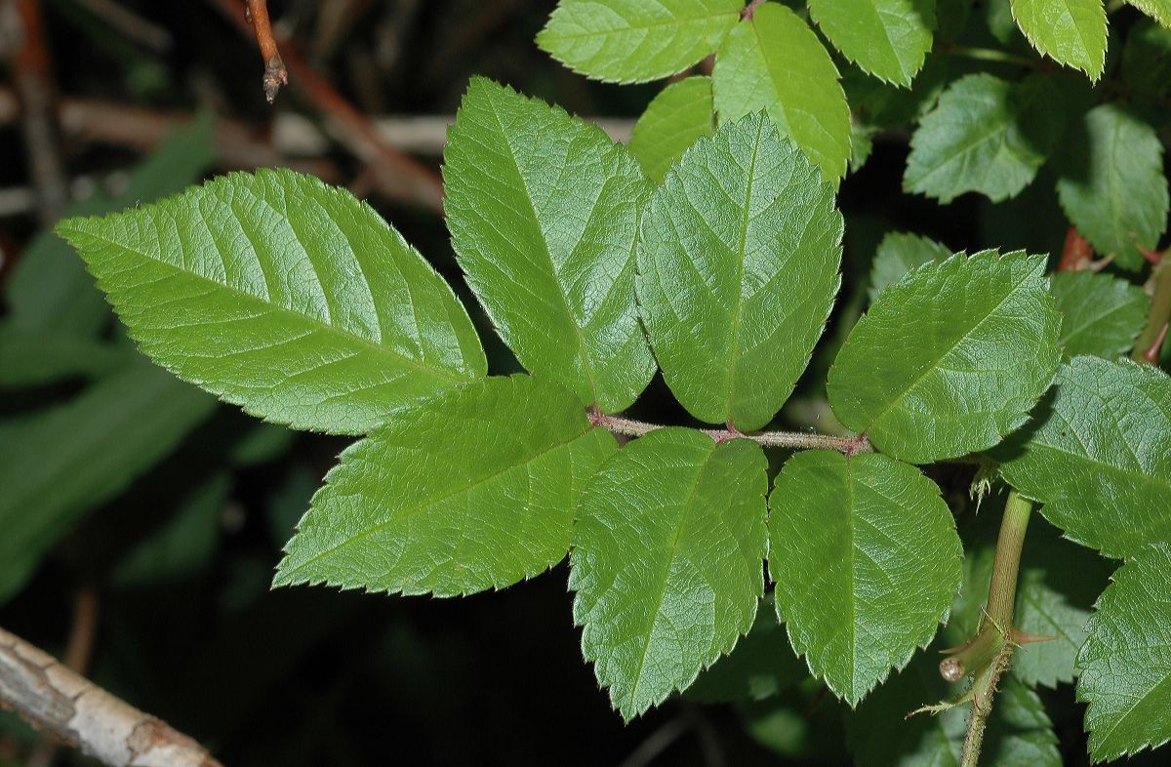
straight-line distance the light green leaflet at (282, 300) to pixel (520, 291) ... 2 cm.
the light green leaflet at (282, 300) depth from viewpoint ... 14 cm.
pixel (520, 291) camera range ... 14 cm.
pixel (407, 333) depth estimate ... 14 cm.
range to pixel (793, 57) ... 14 cm.
